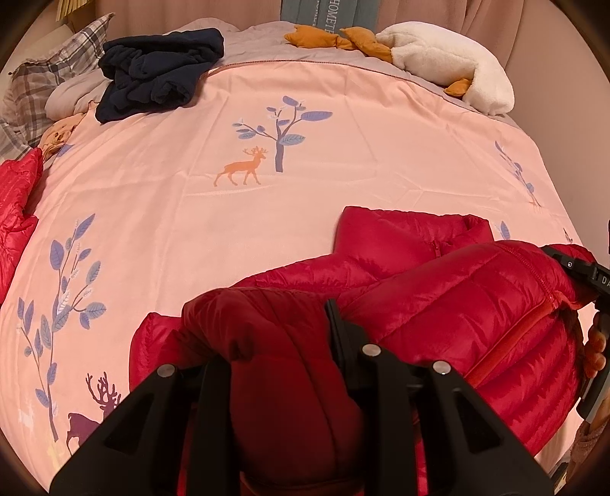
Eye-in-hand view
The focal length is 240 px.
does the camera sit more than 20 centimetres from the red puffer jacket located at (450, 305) No
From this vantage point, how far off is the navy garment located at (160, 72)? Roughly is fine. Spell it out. Twenty-nine centimetres
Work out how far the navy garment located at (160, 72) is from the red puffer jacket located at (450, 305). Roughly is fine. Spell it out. Fifty-four centimetres
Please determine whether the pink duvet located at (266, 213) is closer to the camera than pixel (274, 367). No
